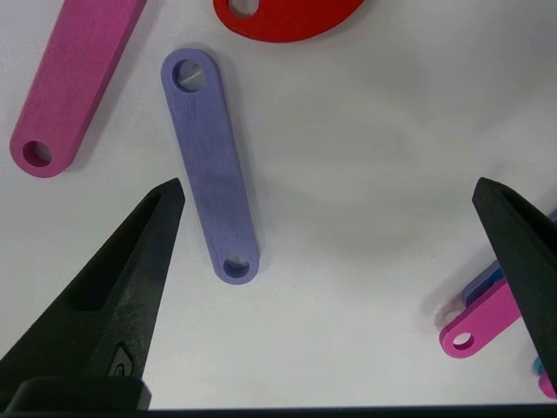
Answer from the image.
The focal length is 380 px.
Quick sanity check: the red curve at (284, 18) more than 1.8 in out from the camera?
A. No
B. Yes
B
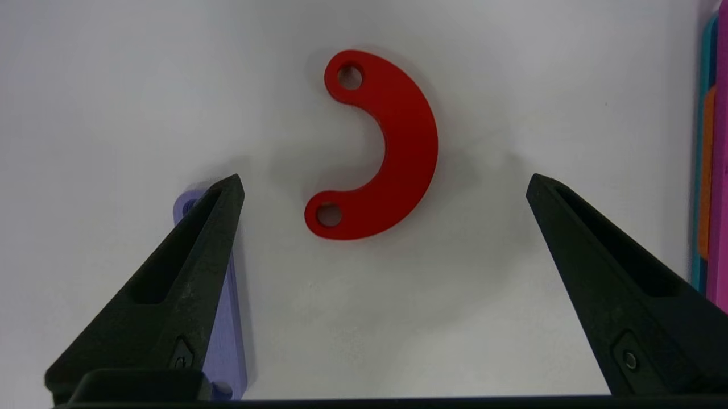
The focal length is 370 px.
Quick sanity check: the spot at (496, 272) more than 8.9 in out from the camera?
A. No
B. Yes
A
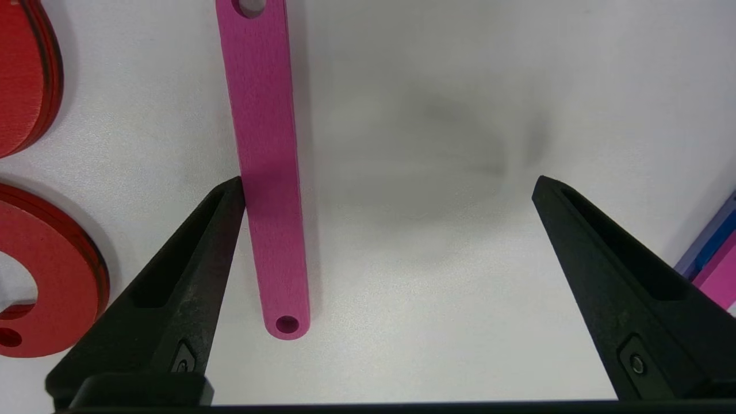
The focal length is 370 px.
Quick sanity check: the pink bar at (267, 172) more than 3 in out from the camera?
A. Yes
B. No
A
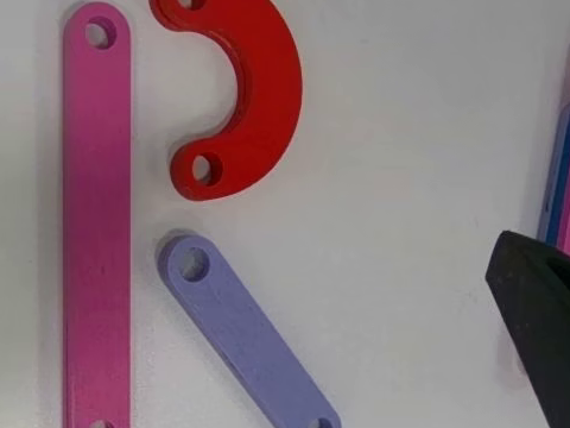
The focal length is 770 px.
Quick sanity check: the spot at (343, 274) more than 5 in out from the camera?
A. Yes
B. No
A
